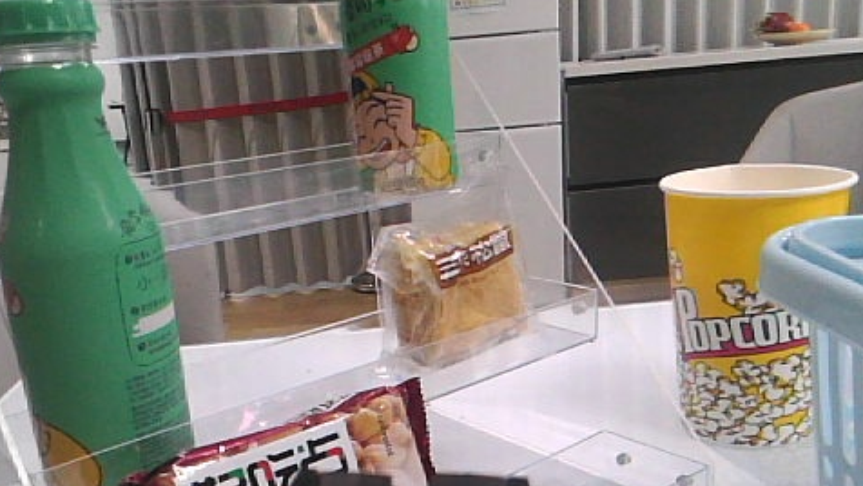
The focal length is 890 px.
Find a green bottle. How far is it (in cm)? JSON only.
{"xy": [87, 285], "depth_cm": 35.1}
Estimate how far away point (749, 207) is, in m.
0.545
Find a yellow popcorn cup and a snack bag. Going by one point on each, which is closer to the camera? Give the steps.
Yellow popcorn cup: at (744, 349), depth ≈ 58.0 cm
Snack bag: at (450, 271), depth ≈ 48.3 cm
Comparison: 48.3 < 58.0
Closer: snack bag
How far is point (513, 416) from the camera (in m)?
0.696
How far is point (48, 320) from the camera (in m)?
0.355
